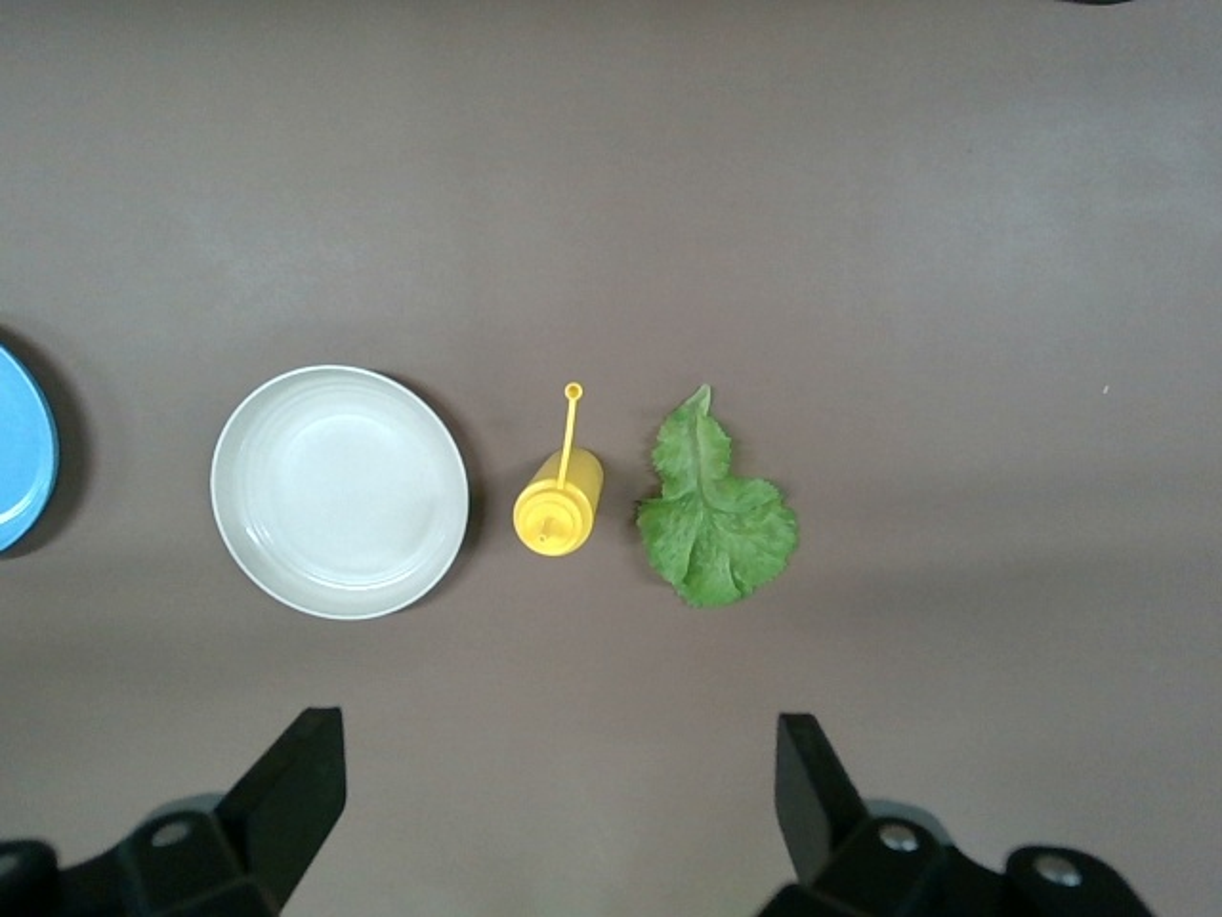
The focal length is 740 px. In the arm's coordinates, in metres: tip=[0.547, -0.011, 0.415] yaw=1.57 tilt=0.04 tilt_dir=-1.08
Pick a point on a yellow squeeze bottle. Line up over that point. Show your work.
Yellow squeeze bottle: pixel (560, 507)
Going straight down, the gripper lands at: (614, 466)
Gap right in the image ≈ -0.028 m
Gap up in the image ≈ -0.002 m
Image right, in the arm's axes = (cos(yaw), sin(yaw)) = (cos(1.57), sin(1.57)) = (0.001, 1.000)
Image up, in the arm's axes = (-sin(yaw), cos(yaw)) = (-1.000, 0.001)
Move = gap right × image right + gap up × image up = -0.028 × (0.001, 1.000) + (-0.002) × (-1.000, 0.001) = (0.002, -0.028) m
Goal = tip + move = (0.547, -0.011) + (0.002, -0.028) = (0.549, -0.039) m
Length of the move = √(0.002² + (-0.028)²) = 0.028 m
Already lined up (within 0.02 m)? 0.028 ≥ 0.02, so no
